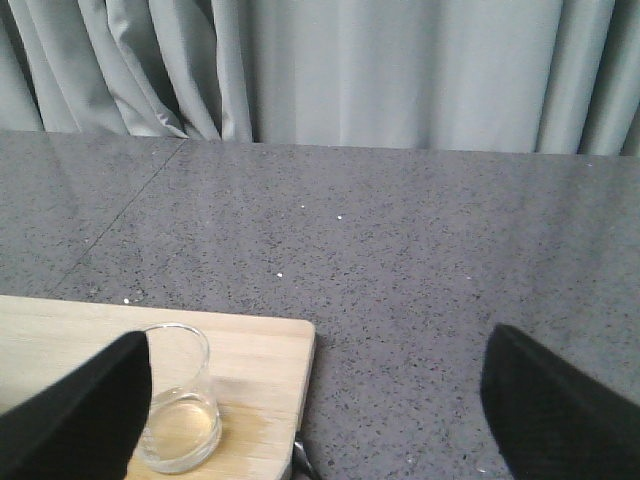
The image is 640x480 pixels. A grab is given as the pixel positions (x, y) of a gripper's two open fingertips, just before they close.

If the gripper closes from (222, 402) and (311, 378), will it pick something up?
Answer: No

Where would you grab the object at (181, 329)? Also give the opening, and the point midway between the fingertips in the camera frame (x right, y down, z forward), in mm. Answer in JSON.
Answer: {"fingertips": [[147, 380], [229, 374]], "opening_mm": 44, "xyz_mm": [-73, 80, 267]}

